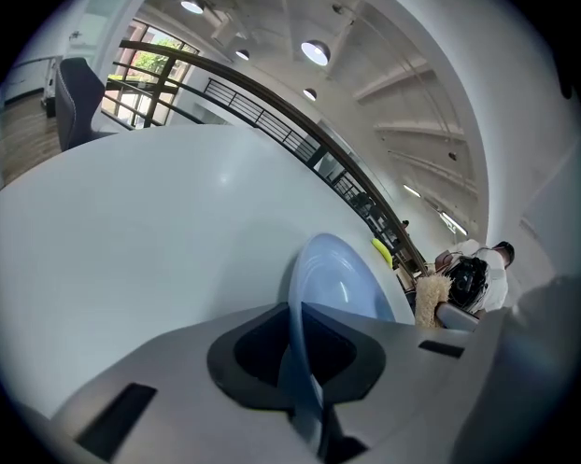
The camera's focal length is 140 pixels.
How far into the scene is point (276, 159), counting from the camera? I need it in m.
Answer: about 0.490 m
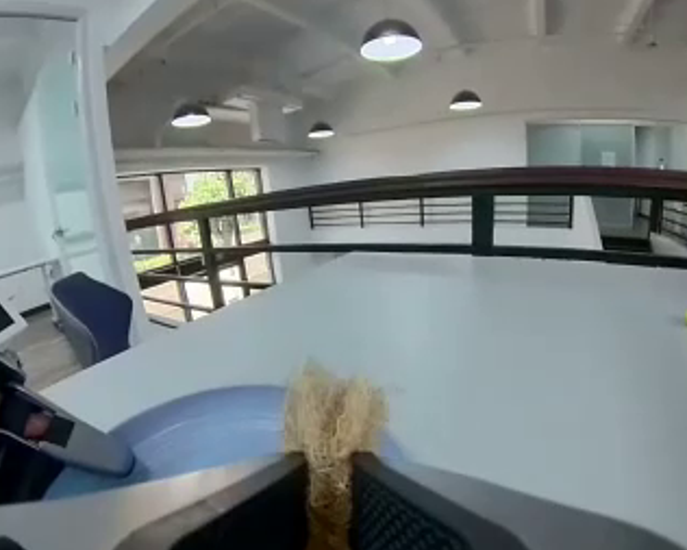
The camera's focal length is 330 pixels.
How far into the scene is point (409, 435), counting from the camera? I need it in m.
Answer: about 0.269 m
